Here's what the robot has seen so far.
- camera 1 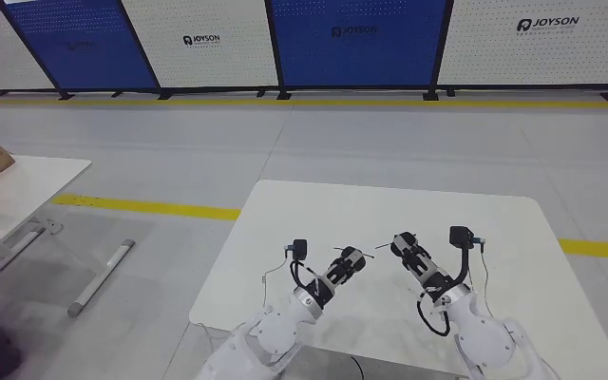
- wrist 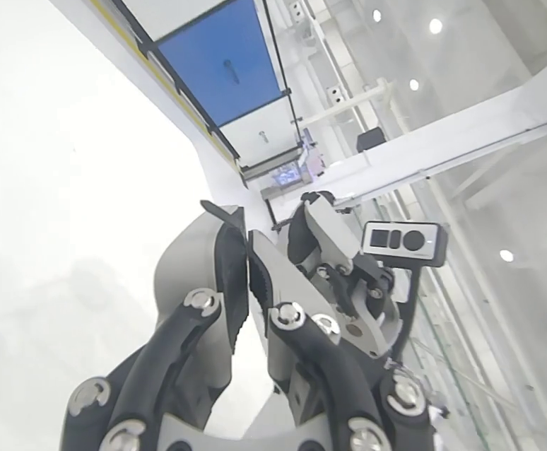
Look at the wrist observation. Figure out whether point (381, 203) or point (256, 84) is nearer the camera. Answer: point (256, 84)
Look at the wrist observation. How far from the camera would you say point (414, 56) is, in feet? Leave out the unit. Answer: 17
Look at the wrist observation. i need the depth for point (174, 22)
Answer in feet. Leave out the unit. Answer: 7
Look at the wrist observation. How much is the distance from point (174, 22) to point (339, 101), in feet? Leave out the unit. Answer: 13
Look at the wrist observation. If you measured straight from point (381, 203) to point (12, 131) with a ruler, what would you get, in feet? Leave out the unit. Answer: 19
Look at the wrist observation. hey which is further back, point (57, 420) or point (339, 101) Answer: point (339, 101)
